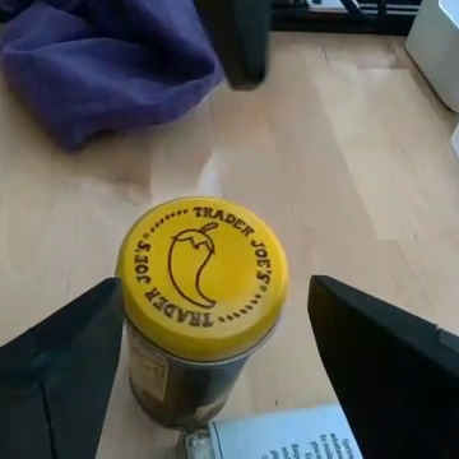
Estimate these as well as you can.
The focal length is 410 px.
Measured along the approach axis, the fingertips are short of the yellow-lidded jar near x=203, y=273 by 0.3 inches.
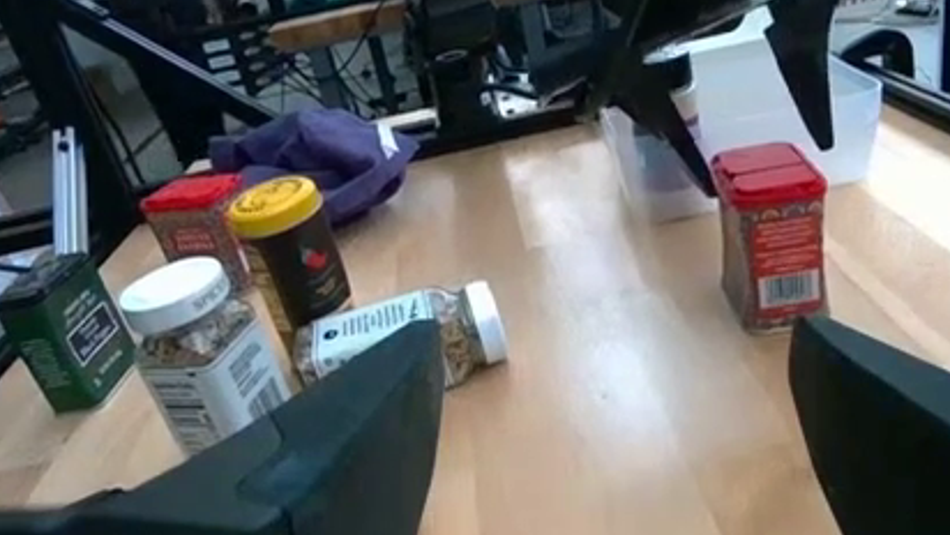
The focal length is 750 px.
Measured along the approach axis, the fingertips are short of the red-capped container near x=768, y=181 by 10.4 inches.
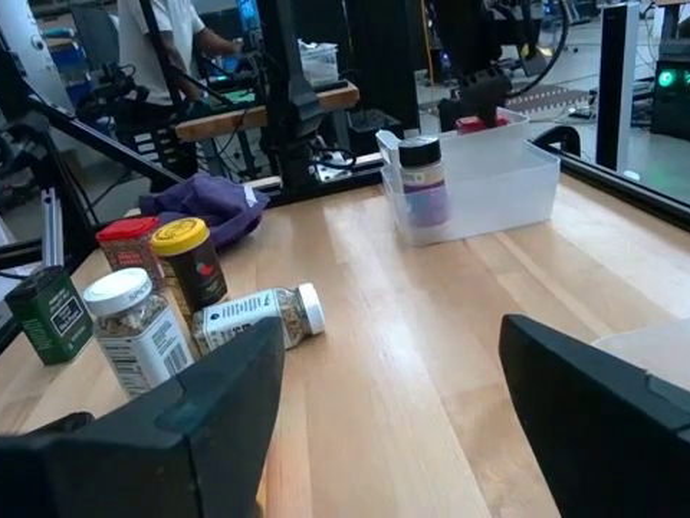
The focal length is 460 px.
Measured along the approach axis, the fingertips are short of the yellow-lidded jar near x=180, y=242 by 11.0 inches.
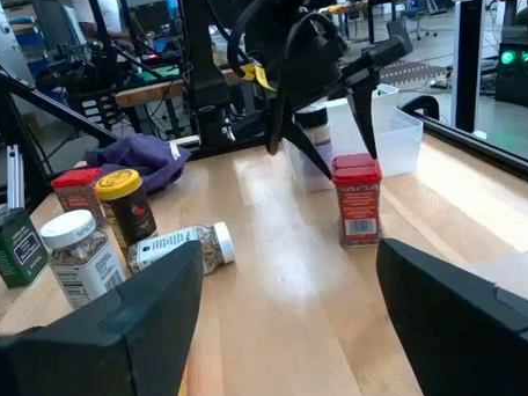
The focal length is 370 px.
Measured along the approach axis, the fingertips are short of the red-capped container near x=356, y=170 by 10.6 inches.
